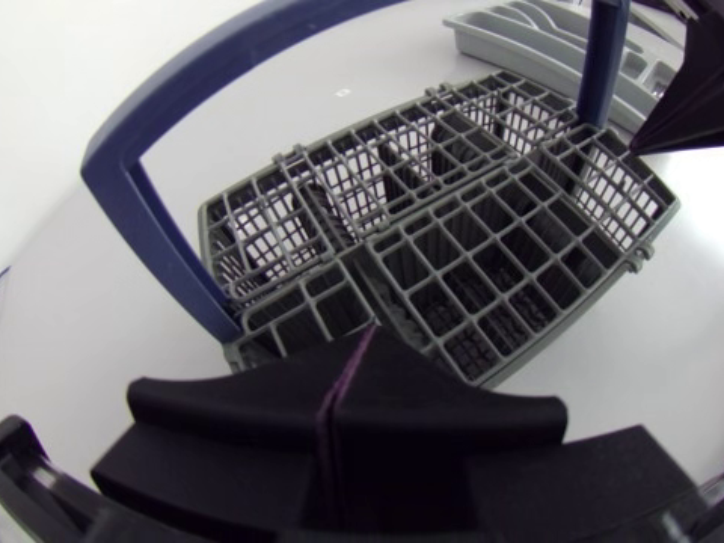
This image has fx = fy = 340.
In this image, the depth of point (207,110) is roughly 46cm.
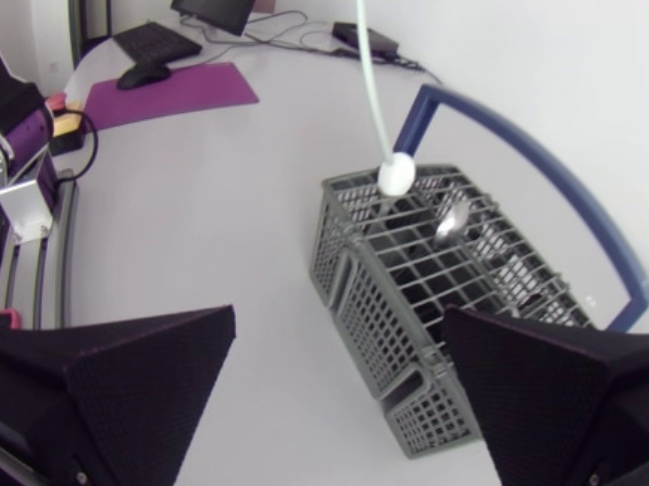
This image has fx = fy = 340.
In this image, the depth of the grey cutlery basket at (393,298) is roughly 20cm.
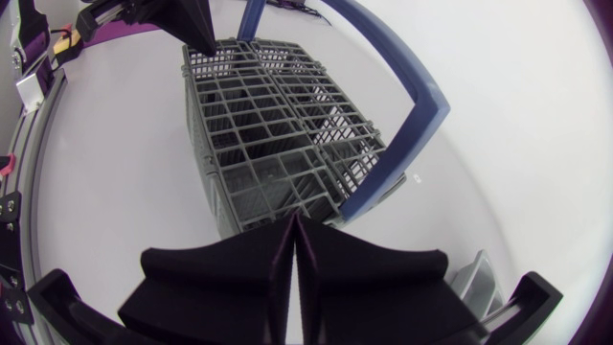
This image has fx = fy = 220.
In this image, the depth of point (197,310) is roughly 3cm.
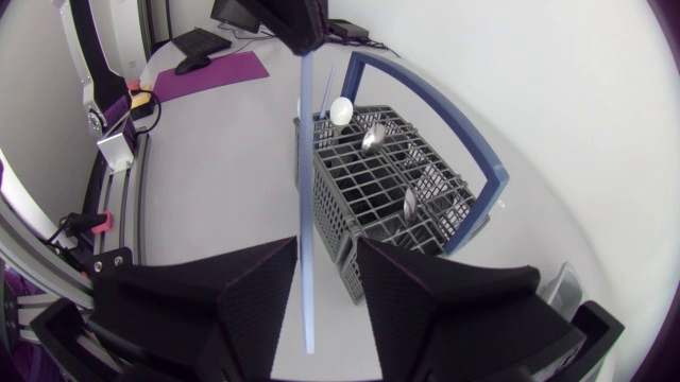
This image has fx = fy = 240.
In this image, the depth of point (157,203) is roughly 31cm.
